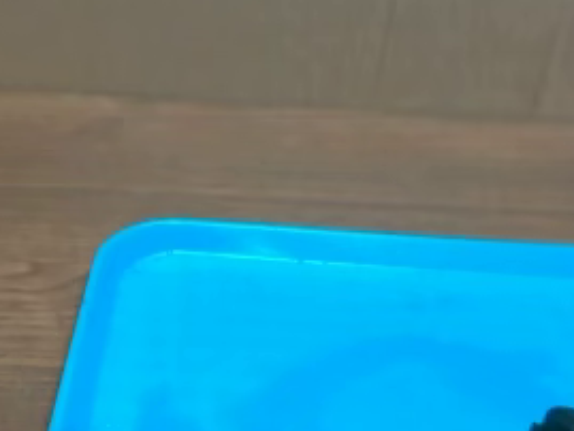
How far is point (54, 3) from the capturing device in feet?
1.853

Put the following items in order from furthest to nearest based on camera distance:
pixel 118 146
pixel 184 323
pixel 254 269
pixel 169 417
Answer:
pixel 118 146 → pixel 254 269 → pixel 184 323 → pixel 169 417

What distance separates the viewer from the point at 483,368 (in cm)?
36.3

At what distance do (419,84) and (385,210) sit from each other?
7.51 inches

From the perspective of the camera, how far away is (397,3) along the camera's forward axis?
596 millimetres

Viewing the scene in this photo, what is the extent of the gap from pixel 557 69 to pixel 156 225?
414mm

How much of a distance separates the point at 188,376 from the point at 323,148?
0.278 metres

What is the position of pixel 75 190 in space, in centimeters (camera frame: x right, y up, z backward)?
(-14.5, 1.7, -46.0)

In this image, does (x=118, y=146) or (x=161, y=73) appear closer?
(x=118, y=146)

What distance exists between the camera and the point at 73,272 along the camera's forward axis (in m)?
0.385

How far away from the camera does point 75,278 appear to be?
0.380 m

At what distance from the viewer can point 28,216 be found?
0.426 meters

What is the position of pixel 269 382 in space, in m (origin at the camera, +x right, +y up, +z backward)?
(-0.009, -0.079, -0.331)

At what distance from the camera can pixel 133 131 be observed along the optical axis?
54.8cm

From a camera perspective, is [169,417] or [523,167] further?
[523,167]

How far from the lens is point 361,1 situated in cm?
59.2

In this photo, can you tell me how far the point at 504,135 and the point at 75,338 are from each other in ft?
1.424

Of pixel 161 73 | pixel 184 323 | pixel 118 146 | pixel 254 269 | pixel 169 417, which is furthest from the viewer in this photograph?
pixel 161 73

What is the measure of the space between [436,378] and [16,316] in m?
0.214

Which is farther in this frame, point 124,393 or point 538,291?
point 538,291

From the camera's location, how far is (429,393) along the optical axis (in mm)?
342

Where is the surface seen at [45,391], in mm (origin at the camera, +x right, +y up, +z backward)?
(-111, -81, -310)

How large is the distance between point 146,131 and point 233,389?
28.5 centimetres
